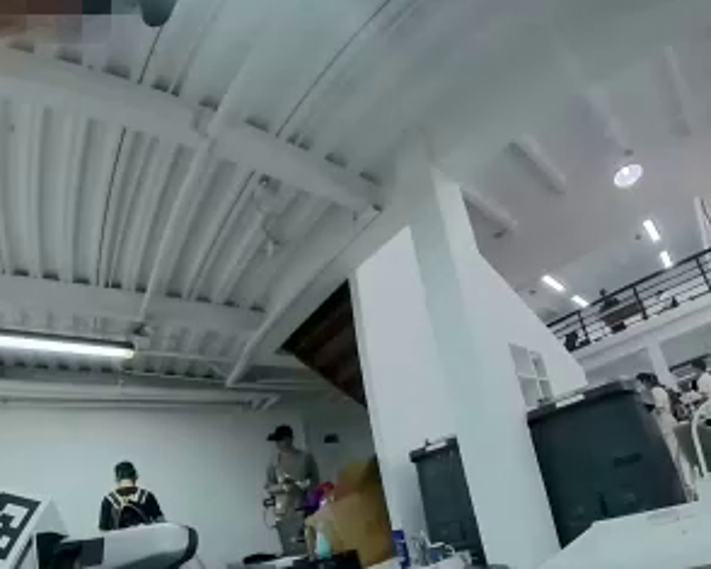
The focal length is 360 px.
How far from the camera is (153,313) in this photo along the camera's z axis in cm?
301.3

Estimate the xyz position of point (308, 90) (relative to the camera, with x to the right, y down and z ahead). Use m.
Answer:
(-0.259, -0.921, 1.837)

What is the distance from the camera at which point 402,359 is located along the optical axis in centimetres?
238.8

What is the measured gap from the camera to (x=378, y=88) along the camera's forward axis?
1.830 m

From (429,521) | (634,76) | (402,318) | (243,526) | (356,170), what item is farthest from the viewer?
(634,76)

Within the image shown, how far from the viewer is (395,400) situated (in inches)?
85.42

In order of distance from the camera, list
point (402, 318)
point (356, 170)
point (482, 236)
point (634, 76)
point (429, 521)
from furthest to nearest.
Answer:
1. point (482, 236)
2. point (634, 76)
3. point (402, 318)
4. point (356, 170)
5. point (429, 521)

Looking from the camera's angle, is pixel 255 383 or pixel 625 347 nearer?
pixel 255 383

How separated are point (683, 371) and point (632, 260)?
2.383 metres

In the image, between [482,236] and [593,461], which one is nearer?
[593,461]

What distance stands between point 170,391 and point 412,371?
3007 millimetres

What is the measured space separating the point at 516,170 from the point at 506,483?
6293 millimetres

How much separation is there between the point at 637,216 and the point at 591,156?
1342 millimetres

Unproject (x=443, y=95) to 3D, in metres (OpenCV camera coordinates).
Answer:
(0.385, -0.972, 1.851)

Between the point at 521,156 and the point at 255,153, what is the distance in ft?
17.752

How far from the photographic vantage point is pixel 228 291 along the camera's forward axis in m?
3.153

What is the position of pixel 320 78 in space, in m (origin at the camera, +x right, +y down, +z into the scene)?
(-0.202, -0.954, 1.775)

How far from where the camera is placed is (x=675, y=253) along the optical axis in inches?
202.57

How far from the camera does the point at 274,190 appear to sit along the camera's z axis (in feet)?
7.684

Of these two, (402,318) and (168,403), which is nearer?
(402,318)

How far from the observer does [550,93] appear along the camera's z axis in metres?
1.507

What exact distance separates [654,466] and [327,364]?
312.3 centimetres

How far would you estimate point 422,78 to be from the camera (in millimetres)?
1779
